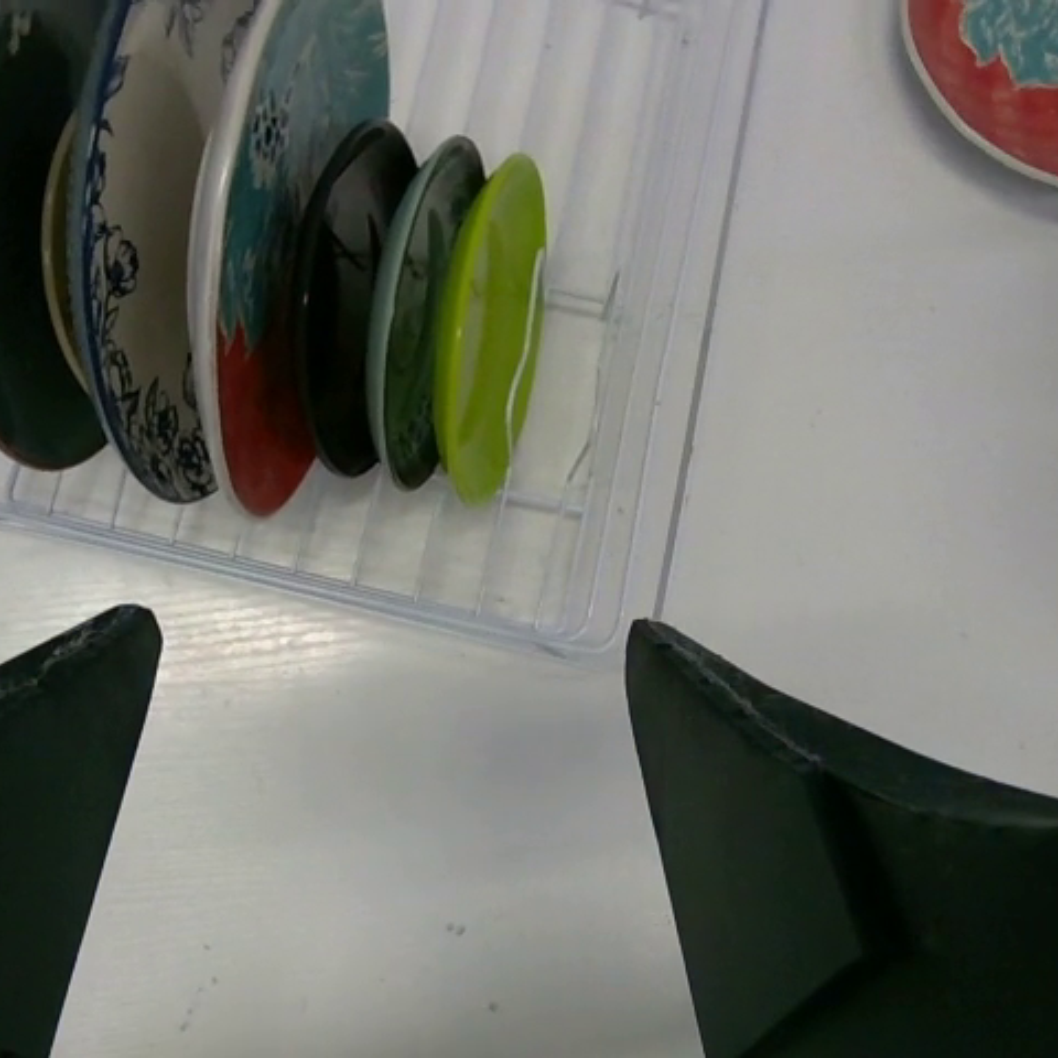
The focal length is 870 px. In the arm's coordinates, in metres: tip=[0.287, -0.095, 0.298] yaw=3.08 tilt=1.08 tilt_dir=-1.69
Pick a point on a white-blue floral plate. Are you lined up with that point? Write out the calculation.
White-blue floral plate: pixel (164, 56)
Going straight down, the gripper lands at: (353, 679)
Error right in the picture ≈ -0.070 m
Error up in the picture ≈ 0.199 m
Picture right, in the arm's axes = (cos(yaw), sin(yaw)) = (cos(3.08), sin(3.08)) = (-0.998, 0.062)
Picture up, in the arm's axes = (-sin(yaw), cos(yaw)) = (-0.062, -0.998)
Move = error right × picture right + error up × picture up = -0.070 × (-0.998, 0.062) + 0.199 × (-0.062, -0.998) = (0.058, -0.203) m
Target = tip + move = (0.287, -0.095) + (0.058, -0.203) = (0.345, -0.298) m
Distance to move = √(0.058² + (-0.203)²) = 0.211 m
Lined up (within 0.02 m)? 0.211 ≥ 0.02, so no
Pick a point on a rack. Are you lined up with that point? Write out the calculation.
Rack: pixel (624, 93)
Going straight down, the gripper lands at: (353, 679)
Error right in the picture ≈ 0.146 m
Error up in the picture ≈ 0.329 m
Picture right, in the arm's axes = (cos(yaw), sin(yaw)) = (cos(3.08), sin(3.08)) = (-0.998, 0.062)
Picture up, in the arm's axes = (-sin(yaw), cos(yaw)) = (-0.062, -0.998)
Move = error right × picture right + error up × picture up = 0.146 × (-0.998, 0.062) + 0.329 × (-0.062, -0.998) = (-0.166, -0.319) m
Target = tip + move = (0.287, -0.095) + (-0.166, -0.319) = (0.121, -0.414) m
Distance to move = √((-0.166)² + (-0.319)²) = 0.360 m
Lined up (within 0.02 m)? 0.360 ≥ 0.02, so no
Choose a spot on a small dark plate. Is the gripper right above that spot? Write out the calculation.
Small dark plate: pixel (369, 175)
Going straight down, the gripper lands at: (353, 679)
Error right in the picture ≈ -0.001 m
Error up in the picture ≈ 0.188 m
Picture right, in the arm's axes = (cos(yaw), sin(yaw)) = (cos(3.08), sin(3.08)) = (-0.998, 0.062)
Picture up, in the arm's axes = (-sin(yaw), cos(yaw)) = (-0.062, -0.998)
Move = error right × picture right + error up × picture up = -0.001 × (-0.998, 0.062) + 0.188 × (-0.062, -0.998) = (-0.011, -0.188) m
Target = tip + move = (0.287, -0.095) + (-0.011, -0.188) = (0.276, -0.283) m
Distance to move = √((-0.011)² + (-0.188)²) = 0.188 m
Lined up (within 0.02 m)? 0.188 ≥ 0.02, so no
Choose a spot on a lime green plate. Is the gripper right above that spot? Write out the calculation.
Lime green plate: pixel (492, 303)
Going straight down, the gripper lands at: (353, 679)
Error right in the picture ≈ 0.048 m
Error up in the picture ≈ 0.142 m
Picture right, in the arm's axes = (cos(yaw), sin(yaw)) = (cos(3.08), sin(3.08)) = (-0.998, 0.062)
Picture up, in the arm's axes = (-sin(yaw), cos(yaw)) = (-0.062, -0.998)
Move = error right × picture right + error up × picture up = 0.048 × (-0.998, 0.062) + 0.142 × (-0.062, -0.998) = (-0.057, -0.139) m
Target = tip + move = (0.287, -0.095) + (-0.057, -0.139) = (0.230, -0.234) m
Distance to move = √((-0.057)² + (-0.139)²) = 0.150 m
Lined up (within 0.02 m)? 0.150 ≥ 0.02, so no
